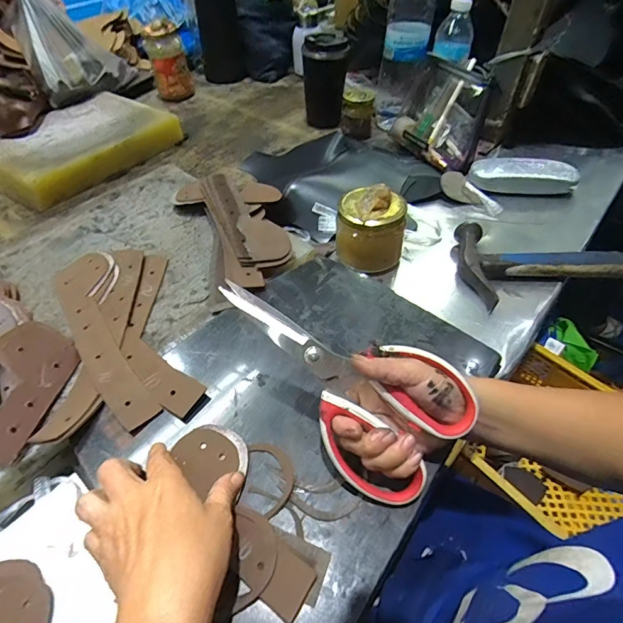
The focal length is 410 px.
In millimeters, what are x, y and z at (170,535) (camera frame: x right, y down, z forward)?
(-80, 127, 238)

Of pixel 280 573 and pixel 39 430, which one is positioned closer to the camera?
pixel 280 573

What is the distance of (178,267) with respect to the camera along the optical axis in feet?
1.64

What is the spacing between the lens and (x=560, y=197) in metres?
0.63

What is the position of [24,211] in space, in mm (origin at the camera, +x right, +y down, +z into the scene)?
(-437, -152, 643)

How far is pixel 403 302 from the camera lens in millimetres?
452

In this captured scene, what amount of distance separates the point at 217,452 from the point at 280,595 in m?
0.11

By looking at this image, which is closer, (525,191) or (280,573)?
(280,573)

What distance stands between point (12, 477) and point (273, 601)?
0.24 meters

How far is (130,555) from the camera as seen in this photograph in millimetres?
239

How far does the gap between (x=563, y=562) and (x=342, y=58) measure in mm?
777

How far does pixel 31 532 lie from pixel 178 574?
19.5 centimetres

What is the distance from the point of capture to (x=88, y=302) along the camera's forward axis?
17.81 inches

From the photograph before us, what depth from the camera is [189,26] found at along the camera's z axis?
974 millimetres

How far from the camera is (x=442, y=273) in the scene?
57.9cm

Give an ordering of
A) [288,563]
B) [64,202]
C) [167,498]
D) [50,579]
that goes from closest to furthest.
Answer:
[167,498], [288,563], [50,579], [64,202]

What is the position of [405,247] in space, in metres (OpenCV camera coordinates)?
(0.132, -0.089, 0.574)

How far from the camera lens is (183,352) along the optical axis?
0.41 meters

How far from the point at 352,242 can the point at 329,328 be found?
134 mm

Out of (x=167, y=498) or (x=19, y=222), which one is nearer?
(x=167, y=498)

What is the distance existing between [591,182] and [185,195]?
634 millimetres

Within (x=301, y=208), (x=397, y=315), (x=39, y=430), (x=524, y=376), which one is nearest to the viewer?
(x=39, y=430)

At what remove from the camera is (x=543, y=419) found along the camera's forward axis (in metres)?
0.32
